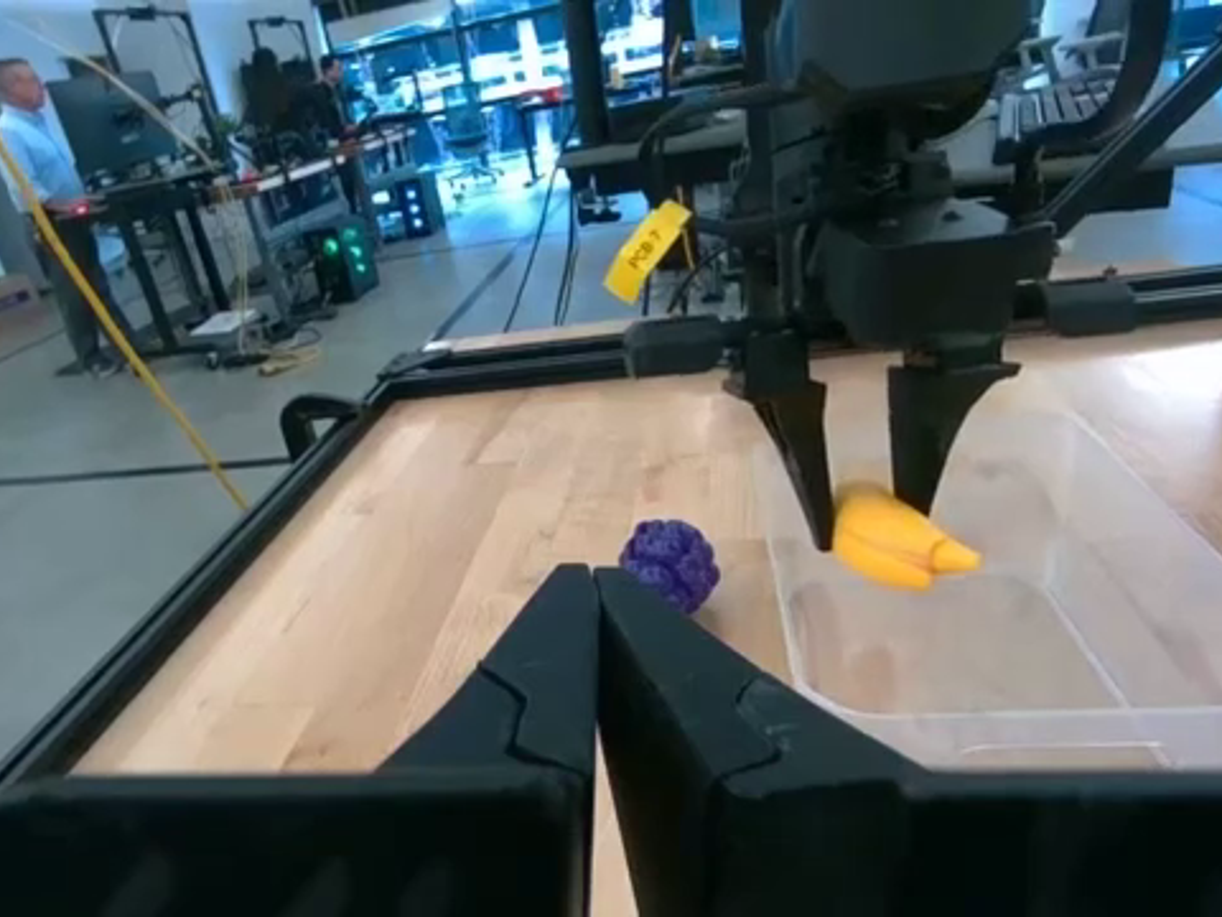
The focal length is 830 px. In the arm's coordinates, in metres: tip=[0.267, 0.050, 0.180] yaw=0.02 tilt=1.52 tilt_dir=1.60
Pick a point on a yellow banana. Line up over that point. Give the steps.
Yellow banana: at (892, 546)
Where the gripper would land: below the image
Gap right in the image: about 0.106 m
Gap up in the image: about 0.174 m
Image right, in the arm's axes = (cos(yaw), sin(yaw)) = (cos(0.02), sin(0.02)) = (1.000, 0.020)
Image up, in the arm's axes = (-sin(yaw), cos(yaw)) = (-0.020, 1.000)
Move = gap right * image right + gap up * image up = 0.106 * (1.000, 0.020) + 0.174 * (-0.020, 1.000) = (0.103, 0.176) m
Goal = tip + move = (0.267, 0.050) + (0.103, 0.176) = (0.370, 0.226) m
Distance to move = sqrt(0.103^2 + 0.176^2) = 0.204 m
Already lined up (within 0.02 m)? 0.204 >= 0.02, so no
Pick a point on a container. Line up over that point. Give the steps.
Container: at (1103, 653)
Where the gripper would land: below the image
Gap right in the image: about 0.198 m
Gap up in the image: about 0.187 m
Image right, in the arm's axes = (cos(yaw), sin(yaw)) = (cos(0.02), sin(0.02)) = (1.000, 0.020)
Image up, in the arm's axes = (-sin(yaw), cos(yaw)) = (-0.020, 1.000)
Move = gap right * image right + gap up * image up = 0.198 * (1.000, 0.020) + 0.187 * (-0.020, 1.000) = (0.194, 0.191) m
Goal = tip + move = (0.267, 0.050) + (0.194, 0.191) = (0.461, 0.241) m
Distance to move = sqrt(0.194^2 + 0.191^2) = 0.272 m
Already lined up (within 0.02 m)? 0.272 >= 0.02, so no
